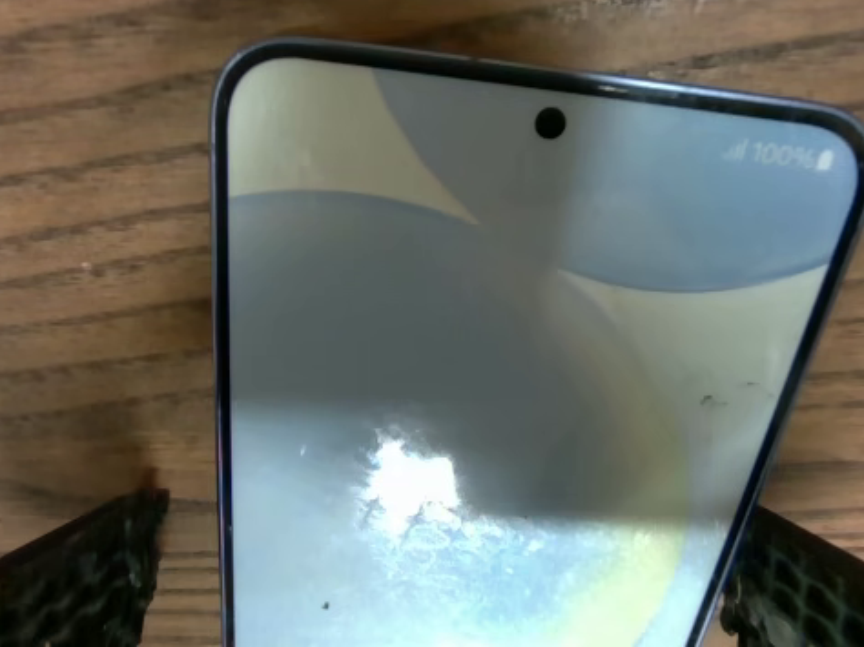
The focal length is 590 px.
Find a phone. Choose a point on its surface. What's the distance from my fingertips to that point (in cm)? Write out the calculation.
Where the fingertips would meet: pixel (437, 530), depth ≈ 9.5 cm
Phone: pixel (533, 246), depth ≈ 7.5 cm
Ahead = object depth - fingertip depth = 7.5 - 9.5 = -2.0 cm
Right of the fingertips ≈ 1.2 cm
Down from the fingertips ≈ -4.3 cm
Distance = sqrt(ahead^2 + right^2 + down^2) = sqrt((-2.0)^2 + 1.2^2 + (-4.3)^2) = 4.9 cm
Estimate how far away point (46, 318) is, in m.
0.084
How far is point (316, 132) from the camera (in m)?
0.070
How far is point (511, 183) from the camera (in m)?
0.072
